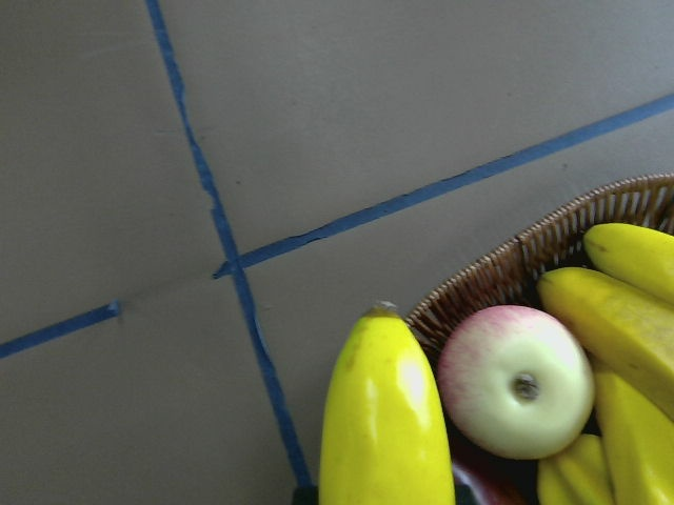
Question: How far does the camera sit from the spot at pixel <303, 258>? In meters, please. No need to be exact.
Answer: about 0.35 m

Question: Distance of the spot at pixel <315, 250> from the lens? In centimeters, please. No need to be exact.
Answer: about 35 cm

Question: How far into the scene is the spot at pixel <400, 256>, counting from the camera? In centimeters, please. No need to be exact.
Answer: about 34 cm

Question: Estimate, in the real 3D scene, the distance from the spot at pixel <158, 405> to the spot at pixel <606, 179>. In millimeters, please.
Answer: about 348 mm

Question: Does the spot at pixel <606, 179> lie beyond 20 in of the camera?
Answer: no

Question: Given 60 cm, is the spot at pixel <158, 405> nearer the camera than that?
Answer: yes

